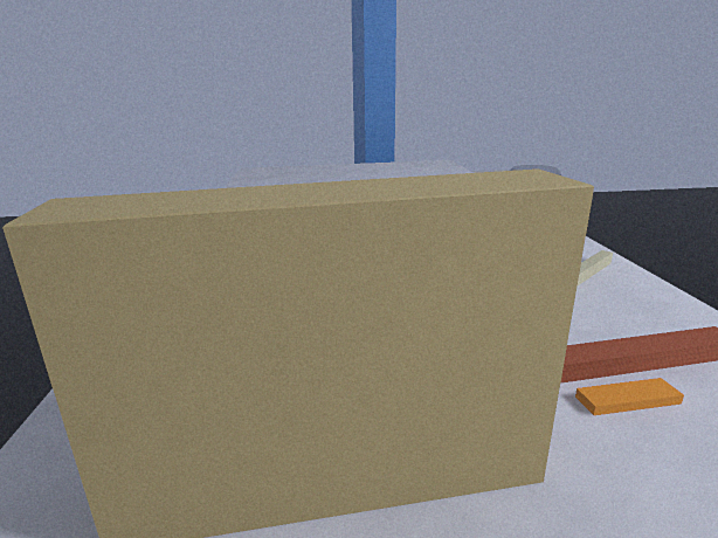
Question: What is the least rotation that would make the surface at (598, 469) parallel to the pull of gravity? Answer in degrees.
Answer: 90 deg

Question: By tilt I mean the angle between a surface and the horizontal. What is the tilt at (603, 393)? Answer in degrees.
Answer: 0 deg

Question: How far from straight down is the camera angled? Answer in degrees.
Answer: 69 deg

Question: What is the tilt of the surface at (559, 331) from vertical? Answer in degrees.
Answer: 0 deg

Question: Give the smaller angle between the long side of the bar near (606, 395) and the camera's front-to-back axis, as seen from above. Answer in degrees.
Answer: 80 deg

